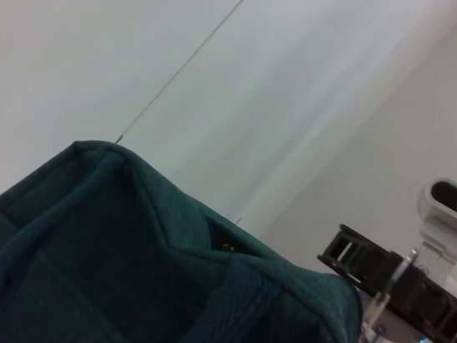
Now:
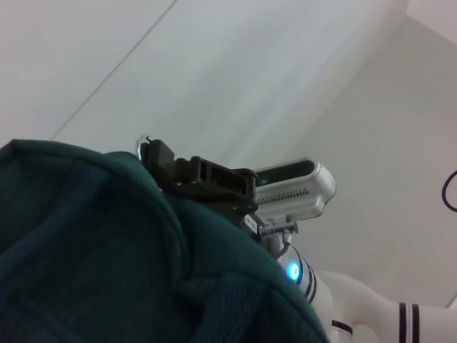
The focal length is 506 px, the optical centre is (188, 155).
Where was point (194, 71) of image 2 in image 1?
[264, 63]
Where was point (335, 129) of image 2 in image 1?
[406, 114]
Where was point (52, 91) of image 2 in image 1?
[126, 91]
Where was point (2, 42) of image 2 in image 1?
[82, 47]
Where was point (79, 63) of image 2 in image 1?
[153, 63]
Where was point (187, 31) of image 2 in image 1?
[260, 24]
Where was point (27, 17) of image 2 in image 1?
[107, 23]
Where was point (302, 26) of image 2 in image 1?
[377, 11]
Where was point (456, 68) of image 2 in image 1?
out of view
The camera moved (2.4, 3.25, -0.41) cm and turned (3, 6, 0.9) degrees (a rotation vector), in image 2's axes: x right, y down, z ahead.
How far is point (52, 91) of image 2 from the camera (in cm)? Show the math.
Match in image 1: (126, 91)
Lens distortion: small
With the camera's turn undone = (126, 91) rotated by (-3, -6, -0.9) degrees = (71, 118)
Disparity in y = 118 - 91 = 27 px
Pixels from centre = 118 - 155 = -37 px
Depth = (focal length * move down - pixels from centre * move ahead) / disparity = (506 * 3.25 - (-37) * (-0.41)) / 27 = (1644.5 - 15.17) / 27 = 1629.33 / 27 = 60.3 cm
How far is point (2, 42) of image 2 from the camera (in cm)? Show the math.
Match in image 1: (82, 47)
Lens distortion: small
With the camera's turn undone = (82, 47) rotated by (-3, -6, -0.9) degrees = (25, 74)
Disparity in y = 74 - 42 = 32 px
Pixels from centre = 74 - 155 = -81 px
Depth = (focal length * move down - pixels from centre * move ahead) / disparity = (506 * 3.25 - (-81) * (-0.41)) / 32 = (1644.5 - 33.21) / 32 = 1611.29 / 32 = 50.4 cm
